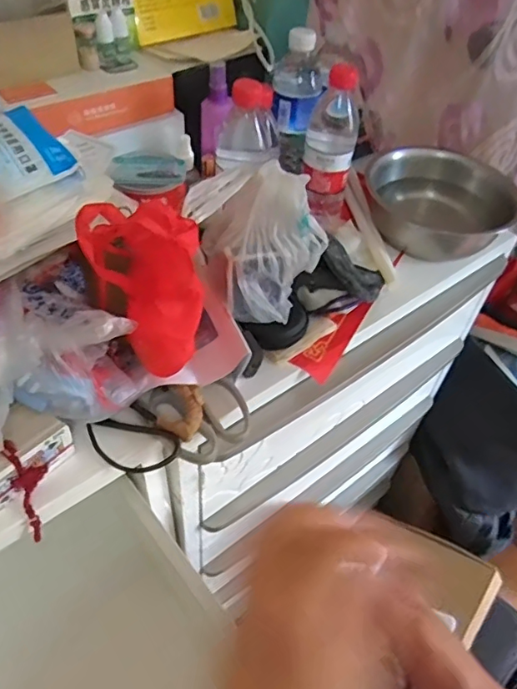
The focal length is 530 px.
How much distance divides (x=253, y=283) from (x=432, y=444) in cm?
74.6

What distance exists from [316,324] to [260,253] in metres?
0.138

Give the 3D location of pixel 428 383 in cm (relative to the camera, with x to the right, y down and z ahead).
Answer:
(32.5, 7.4, 101.8)

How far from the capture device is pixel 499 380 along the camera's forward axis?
3.421ft

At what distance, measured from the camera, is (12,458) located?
41.9 centimetres

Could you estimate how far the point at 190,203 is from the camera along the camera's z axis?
45.4 cm

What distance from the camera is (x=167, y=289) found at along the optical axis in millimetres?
406

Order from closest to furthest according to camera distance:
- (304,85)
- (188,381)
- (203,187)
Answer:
(203,187), (188,381), (304,85)

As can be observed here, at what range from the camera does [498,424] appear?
1.062m

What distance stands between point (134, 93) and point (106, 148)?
4.53 inches

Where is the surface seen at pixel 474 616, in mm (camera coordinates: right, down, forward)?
(425, 534, 1045)

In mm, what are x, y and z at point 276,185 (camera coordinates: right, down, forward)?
(16, -146, 489)

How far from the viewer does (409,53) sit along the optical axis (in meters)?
0.656

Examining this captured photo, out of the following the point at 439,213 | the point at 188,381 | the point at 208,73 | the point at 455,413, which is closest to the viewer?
the point at 188,381

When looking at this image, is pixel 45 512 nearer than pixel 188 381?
Yes

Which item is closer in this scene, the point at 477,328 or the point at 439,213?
the point at 439,213

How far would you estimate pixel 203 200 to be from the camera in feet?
1.499

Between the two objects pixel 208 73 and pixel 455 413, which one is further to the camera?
pixel 455 413

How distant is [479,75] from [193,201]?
47.4 centimetres

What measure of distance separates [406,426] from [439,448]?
9.7cm

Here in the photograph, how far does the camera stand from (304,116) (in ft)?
2.181

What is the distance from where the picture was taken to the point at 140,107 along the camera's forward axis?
1.974 ft

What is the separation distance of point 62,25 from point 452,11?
17.33 inches
